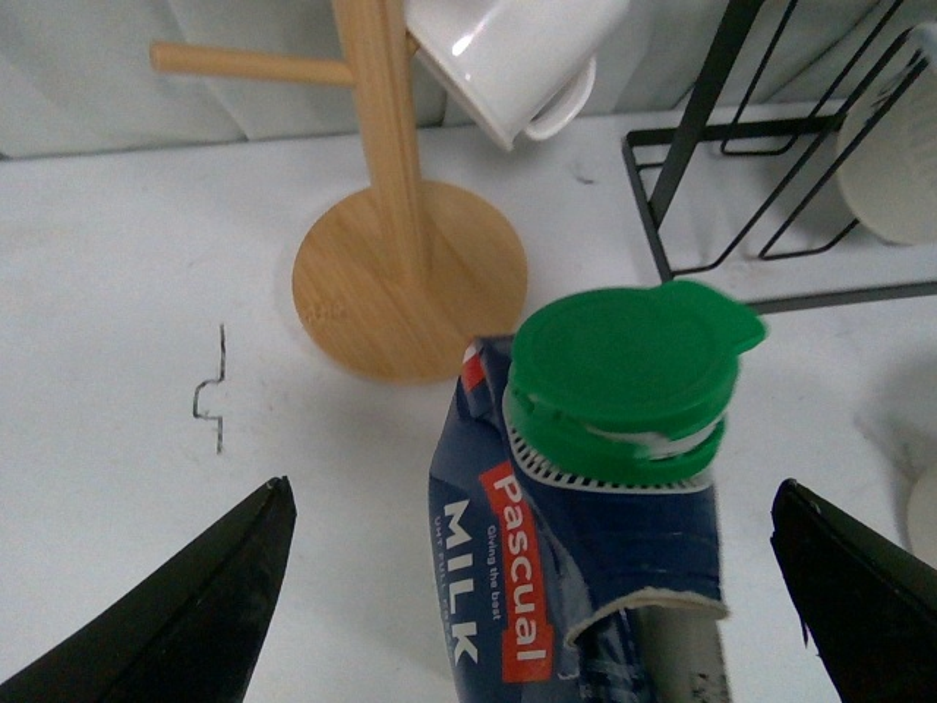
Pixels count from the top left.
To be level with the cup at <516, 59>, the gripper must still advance 5.7 inches.
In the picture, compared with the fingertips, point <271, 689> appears lower.
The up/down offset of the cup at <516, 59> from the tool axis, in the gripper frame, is 2.3 inches up.
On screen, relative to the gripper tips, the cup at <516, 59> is higher.
